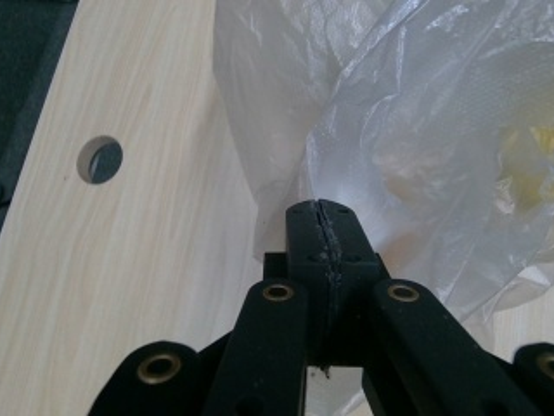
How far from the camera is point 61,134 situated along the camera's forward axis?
380 millimetres

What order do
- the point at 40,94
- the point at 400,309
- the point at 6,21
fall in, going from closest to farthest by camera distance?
the point at 400,309, the point at 40,94, the point at 6,21

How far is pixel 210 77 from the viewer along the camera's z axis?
360 millimetres

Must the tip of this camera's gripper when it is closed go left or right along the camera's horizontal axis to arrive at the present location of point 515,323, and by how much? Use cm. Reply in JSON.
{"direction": "right", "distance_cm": 16.0}

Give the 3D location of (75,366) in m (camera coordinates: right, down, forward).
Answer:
(-0.173, 0.136, 0.324)

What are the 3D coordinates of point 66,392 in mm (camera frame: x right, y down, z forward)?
(-179, 157, 321)

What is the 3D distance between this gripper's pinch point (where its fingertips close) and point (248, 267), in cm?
20.6

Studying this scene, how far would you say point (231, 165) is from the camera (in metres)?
0.336

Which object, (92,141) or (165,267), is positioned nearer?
(165,267)

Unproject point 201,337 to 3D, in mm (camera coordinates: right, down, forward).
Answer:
(-61, 106, 309)

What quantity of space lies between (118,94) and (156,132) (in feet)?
0.207

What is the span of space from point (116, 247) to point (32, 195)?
11.1 cm

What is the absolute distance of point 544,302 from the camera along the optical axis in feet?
0.870

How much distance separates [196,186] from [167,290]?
9.4cm

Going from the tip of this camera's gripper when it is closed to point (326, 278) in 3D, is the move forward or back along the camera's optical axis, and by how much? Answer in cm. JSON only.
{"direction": "back", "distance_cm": 3.3}

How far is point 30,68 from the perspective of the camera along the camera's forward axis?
128.5 centimetres

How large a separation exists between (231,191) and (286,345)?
27.8cm

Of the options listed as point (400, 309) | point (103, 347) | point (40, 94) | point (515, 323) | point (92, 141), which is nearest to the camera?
point (400, 309)

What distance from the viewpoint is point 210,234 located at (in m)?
0.326

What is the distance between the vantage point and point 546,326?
262 millimetres

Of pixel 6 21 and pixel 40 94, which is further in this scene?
pixel 6 21

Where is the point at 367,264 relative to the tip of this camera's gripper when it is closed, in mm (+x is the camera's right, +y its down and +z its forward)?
(8, 4, -33)

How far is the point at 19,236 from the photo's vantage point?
0.363m

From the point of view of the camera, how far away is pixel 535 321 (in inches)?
10.39

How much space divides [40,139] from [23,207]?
0.070 metres

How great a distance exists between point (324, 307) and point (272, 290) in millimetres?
13

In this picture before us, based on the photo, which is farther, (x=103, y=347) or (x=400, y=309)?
(x=103, y=347)
